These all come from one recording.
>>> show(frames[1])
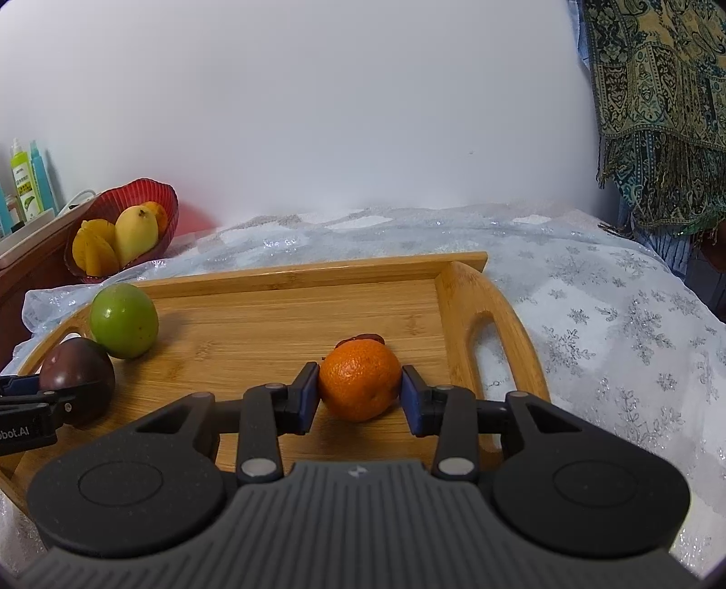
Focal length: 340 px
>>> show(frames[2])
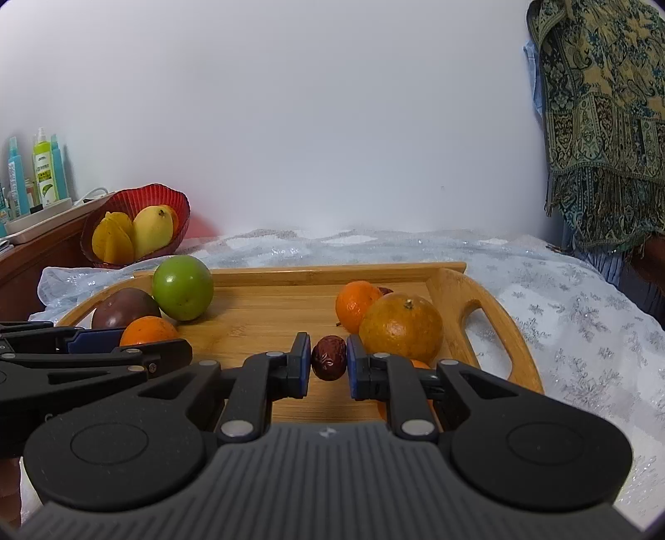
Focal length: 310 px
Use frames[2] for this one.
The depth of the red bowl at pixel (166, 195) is 20.8 inches.
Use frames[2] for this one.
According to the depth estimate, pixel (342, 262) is 15.4 inches from the camera.
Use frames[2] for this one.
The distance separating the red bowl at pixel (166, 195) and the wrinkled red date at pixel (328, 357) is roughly 21.2 inches.
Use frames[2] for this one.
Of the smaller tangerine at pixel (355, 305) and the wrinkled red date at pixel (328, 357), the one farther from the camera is the smaller tangerine.
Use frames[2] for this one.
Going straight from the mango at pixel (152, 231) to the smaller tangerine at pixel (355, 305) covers 14.5 inches.
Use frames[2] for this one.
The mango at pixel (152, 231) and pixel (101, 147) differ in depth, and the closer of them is the mango at pixel (152, 231).
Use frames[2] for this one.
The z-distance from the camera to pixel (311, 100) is 20.2 inches.
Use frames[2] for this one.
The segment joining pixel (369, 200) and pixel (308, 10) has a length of 15.8 inches.
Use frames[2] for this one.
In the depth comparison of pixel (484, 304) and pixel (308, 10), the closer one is pixel (484, 304).
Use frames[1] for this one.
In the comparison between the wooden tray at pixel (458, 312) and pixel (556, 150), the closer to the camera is the wooden tray at pixel (458, 312).
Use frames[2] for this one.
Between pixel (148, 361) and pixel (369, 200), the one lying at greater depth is pixel (369, 200).
